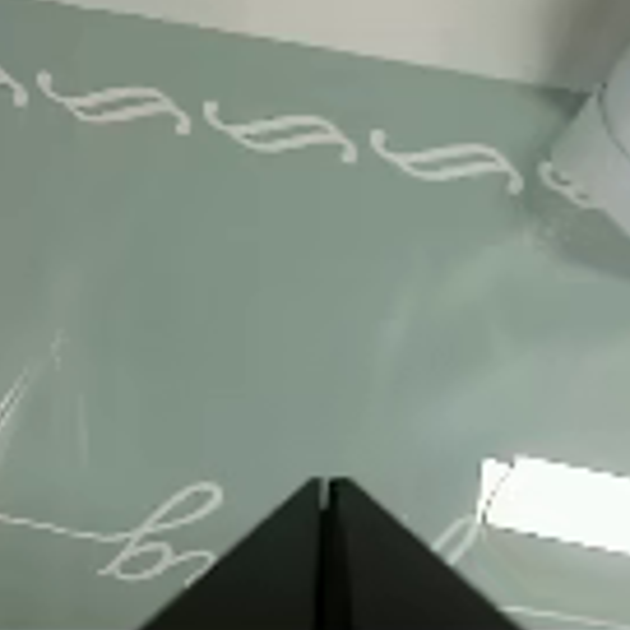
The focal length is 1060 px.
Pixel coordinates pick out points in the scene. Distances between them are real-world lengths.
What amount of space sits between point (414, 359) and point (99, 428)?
0.084 m

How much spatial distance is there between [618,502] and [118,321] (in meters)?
0.134

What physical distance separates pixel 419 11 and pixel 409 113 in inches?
0.85

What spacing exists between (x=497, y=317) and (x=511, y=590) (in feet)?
0.280

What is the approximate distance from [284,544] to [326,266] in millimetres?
99

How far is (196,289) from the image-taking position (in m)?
0.254

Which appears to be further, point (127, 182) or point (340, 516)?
point (127, 182)

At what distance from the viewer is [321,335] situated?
256 millimetres

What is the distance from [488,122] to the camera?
227mm

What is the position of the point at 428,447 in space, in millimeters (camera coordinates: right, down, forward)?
(29, 33, 269)

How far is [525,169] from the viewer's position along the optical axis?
0.231 metres

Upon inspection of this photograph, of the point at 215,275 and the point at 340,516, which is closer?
the point at 340,516

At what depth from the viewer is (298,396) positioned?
10.44 inches

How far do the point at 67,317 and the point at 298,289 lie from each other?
2.30 inches

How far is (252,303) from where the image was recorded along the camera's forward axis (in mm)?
254

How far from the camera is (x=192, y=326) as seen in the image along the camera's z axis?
0.259 metres

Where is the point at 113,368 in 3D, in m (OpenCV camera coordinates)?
(-0.051, 0.013, 0.267)

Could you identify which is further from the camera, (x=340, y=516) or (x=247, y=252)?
(x=247, y=252)

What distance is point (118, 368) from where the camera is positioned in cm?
26.7

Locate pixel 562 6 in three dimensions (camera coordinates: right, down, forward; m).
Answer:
(0.050, -0.063, 0.215)

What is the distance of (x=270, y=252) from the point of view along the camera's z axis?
24.7 centimetres
